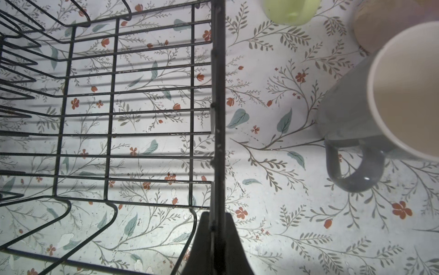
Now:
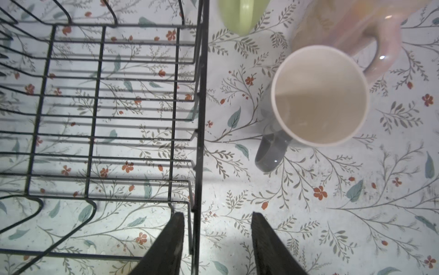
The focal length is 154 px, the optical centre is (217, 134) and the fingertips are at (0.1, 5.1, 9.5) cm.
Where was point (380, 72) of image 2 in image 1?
out of view
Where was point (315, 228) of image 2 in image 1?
[397, 254]
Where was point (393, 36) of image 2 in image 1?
out of view
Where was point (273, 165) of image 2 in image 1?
[363, 183]
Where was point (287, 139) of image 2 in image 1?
[384, 149]
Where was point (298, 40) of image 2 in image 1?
[360, 24]
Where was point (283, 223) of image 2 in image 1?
[354, 246]
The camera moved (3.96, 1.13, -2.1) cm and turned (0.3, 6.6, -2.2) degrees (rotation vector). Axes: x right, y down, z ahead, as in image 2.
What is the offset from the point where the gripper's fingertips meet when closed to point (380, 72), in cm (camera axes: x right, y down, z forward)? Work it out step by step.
Same point in image 1: out of view, so can't triangulate
Depth ≈ 14.7 cm
Right of the camera ≈ 15.6 cm
Down from the camera ≈ -5.5 cm
From the fingertips = (right, down, depth) - fingertips = (15.6, -5.5, 14.7) - (0.1, 5.1, 9.5) = (15.5, -10.6, 5.2) cm
If I closed now, would that point be between the fingertips? no
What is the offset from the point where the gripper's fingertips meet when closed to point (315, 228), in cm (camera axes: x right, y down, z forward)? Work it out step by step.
Same point in image 1: (397, 254)
Lens distortion: small
Corrected for the turn = (397, 254) rotated by (-0.3, -6.6, 2.2) degrees = (356, 248)
Parallax in x = 356 - 315 = 41 px
Pixels from centre = 356 - 217 = 139 px
Depth = (focal length · move right - pixels from centre · move ahead) / parallax = (154 · 3.96 - 139 · (-2.1)) / 41 = (609.84 - (-291.9)) / 41 = 901.74 / 41 = 22.0 cm
Right of the camera ≈ 14.0 cm
Down from the camera ≈ 12.5 cm
From the fingertips = (right, down, depth) - fingertips = (14.0, 12.5, 22.0) - (0.1, 5.1, 9.5) = (13.9, 7.4, 12.5) cm
If I closed now, would that point be between the fingertips? no
